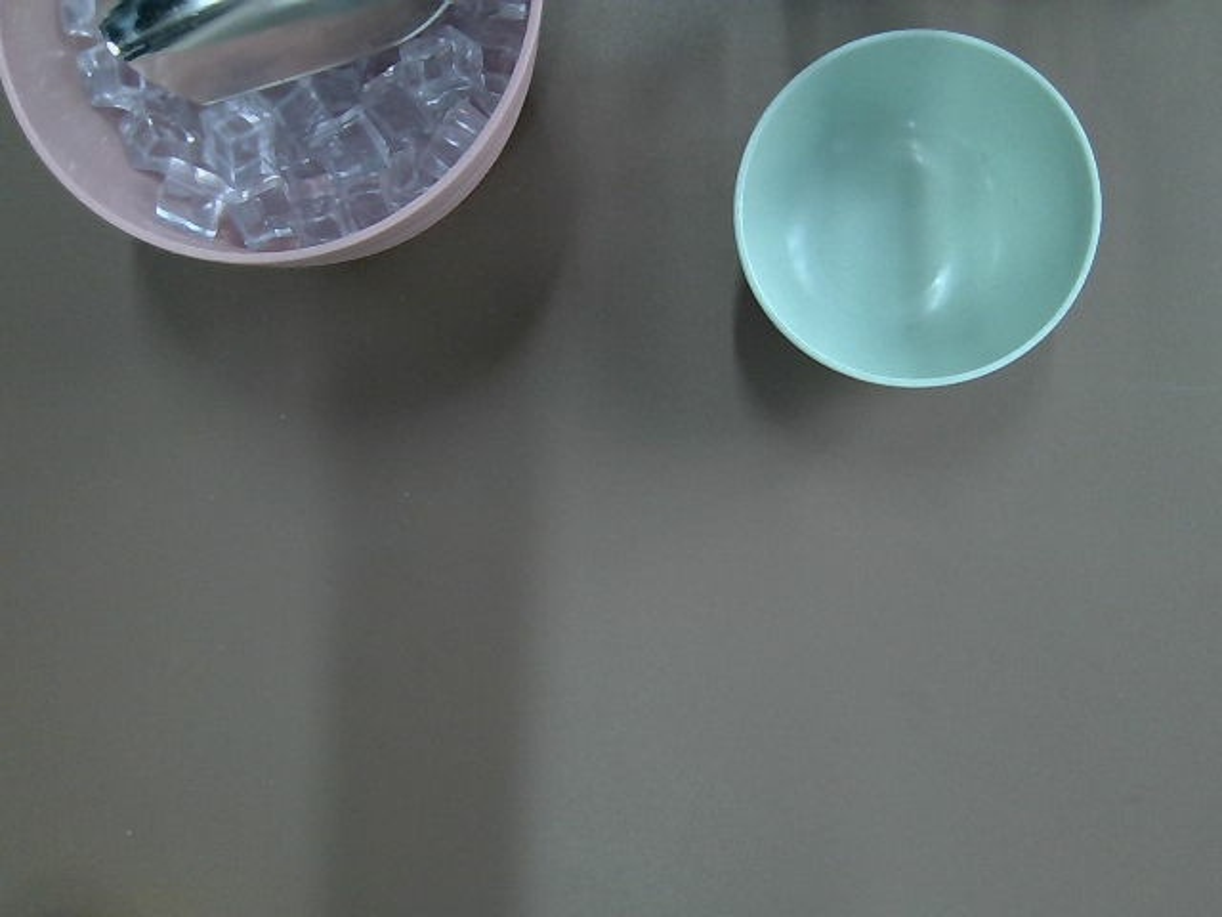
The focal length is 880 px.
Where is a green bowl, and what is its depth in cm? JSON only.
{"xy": [917, 209], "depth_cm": 38.2}
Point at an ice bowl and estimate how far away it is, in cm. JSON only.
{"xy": [270, 136], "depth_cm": 34.6}
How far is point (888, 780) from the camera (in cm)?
38.7
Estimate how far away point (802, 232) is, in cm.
38.2
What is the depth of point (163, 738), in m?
0.41
